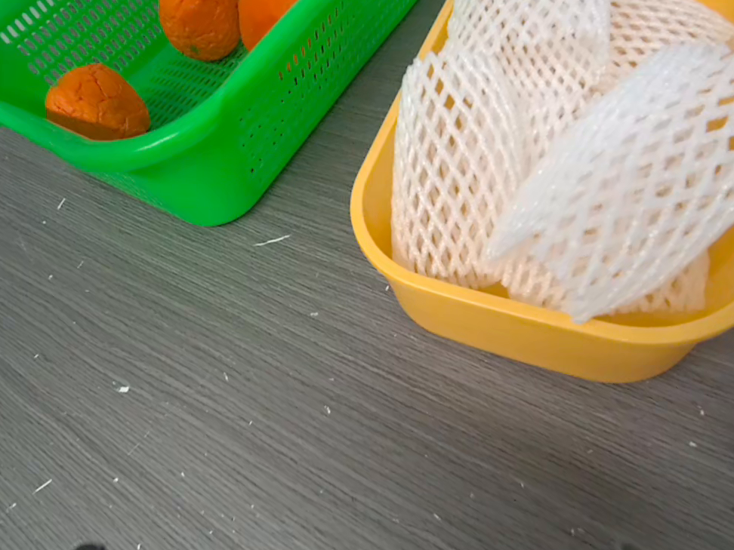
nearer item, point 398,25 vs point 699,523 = point 699,523
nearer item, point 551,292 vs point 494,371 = point 551,292
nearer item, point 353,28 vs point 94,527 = point 94,527
